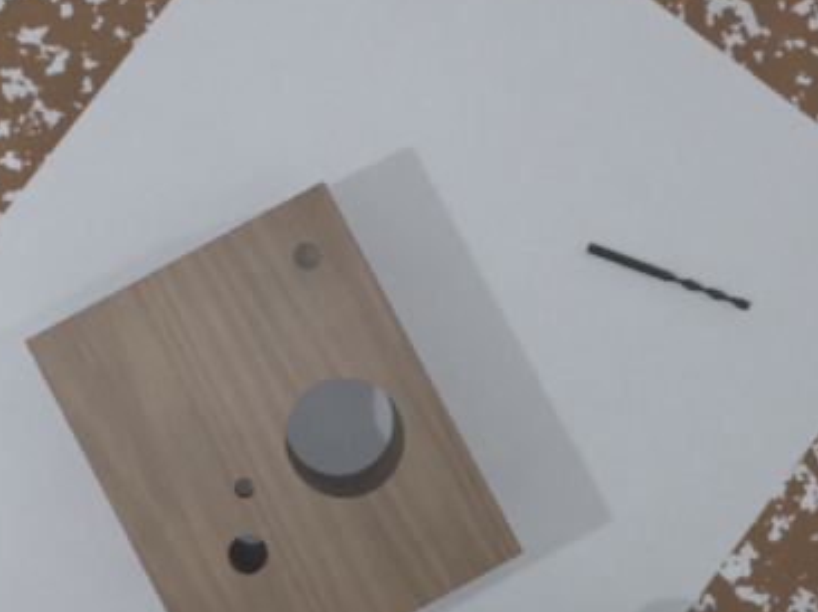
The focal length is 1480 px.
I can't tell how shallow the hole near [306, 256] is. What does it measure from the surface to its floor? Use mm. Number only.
9
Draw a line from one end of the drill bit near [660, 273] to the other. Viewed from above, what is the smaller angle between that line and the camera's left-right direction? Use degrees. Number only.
20
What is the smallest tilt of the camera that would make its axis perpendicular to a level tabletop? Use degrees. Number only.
5
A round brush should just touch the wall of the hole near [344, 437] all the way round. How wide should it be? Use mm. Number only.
44
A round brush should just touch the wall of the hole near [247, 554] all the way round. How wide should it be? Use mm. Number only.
15
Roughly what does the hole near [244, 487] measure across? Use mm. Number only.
8
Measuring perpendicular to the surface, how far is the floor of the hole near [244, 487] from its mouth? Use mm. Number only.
9
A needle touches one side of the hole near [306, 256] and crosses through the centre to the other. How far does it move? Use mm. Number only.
10
